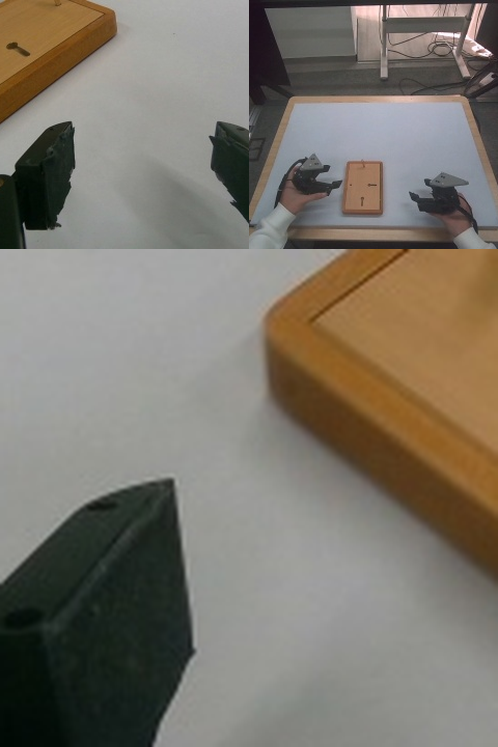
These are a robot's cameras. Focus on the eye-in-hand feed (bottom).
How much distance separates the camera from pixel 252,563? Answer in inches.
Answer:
6.0 in
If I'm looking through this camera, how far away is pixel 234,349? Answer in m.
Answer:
0.183 m
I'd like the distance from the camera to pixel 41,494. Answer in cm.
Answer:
16.5 cm
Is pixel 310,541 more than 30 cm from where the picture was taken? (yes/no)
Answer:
No
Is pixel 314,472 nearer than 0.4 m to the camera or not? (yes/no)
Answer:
Yes
